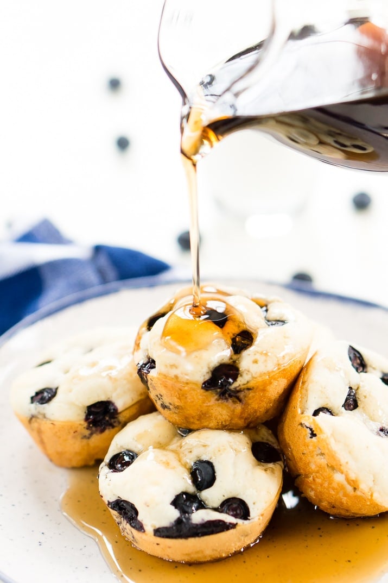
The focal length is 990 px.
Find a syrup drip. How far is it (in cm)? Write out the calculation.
Position in the image: (193, 231)
Edges: (188, 158), (197, 315)
Apparent size = sqrt((197 - 188)^2 + (315 - 158)^2) = 157 px
Real size: about 6.0 cm
Depth = focal length * real size / apparent size = 990 * 6.0 / 157 = 37.8 cm
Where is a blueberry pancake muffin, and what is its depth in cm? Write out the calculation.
Position in the image: (191, 488)
Edges: (100, 483), (278, 492)
Apparent size = sqrt((278 - 100)^2 + (492 - 483)^2) = 178 px
Real size: about 6.5 cm
Depth = focal length * real size / apparent size = 990 * 6.5 / 178 = 36.2 cm
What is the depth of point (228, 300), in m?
0.39
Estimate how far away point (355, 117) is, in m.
0.34
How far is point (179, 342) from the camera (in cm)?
36.8
